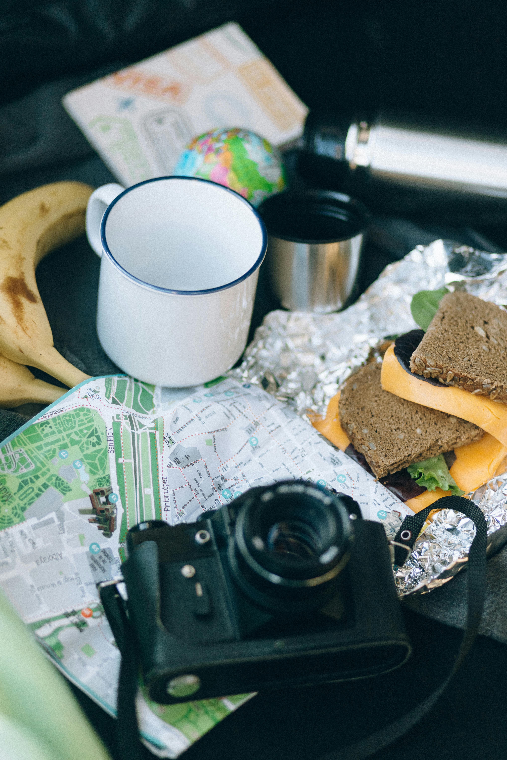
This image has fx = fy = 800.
Query: What's your best estimate of how long the small globe at (235,163) is, in millimetres? Use a full sentence.
Result: At full length, the small globe at (235,163) measures close to 64 mm.
Query: How wide does the hand have to open to take the camera lens at (290,541), in millimetres? Use a full sentence.
Result: To fit around the camera lens at (290,541), the fingers should spread 55 mm.
Query: Could you tell me the width of the black and steel cup at (314,248), in millimetres? Use a full sentence.
Result: The span of the black and steel cup at (314,248) from edge to edge is 60 mm.
Query: The vintage film camera at (261,595) — how long is it, in millimetres? Use a full sentence.
Result: The true length of the vintage film camera at (261,595), not its pixel size, is 124 mm.
Query: For my depth test, please say which of the black and steel cup at (314,248) and the vintage film camera at (261,595) is the farther object. Use a full sentence.
Result: Measured from the camera, the farther of the black and steel cup at (314,248) and the vintage film camera at (261,595) is the black and steel cup.
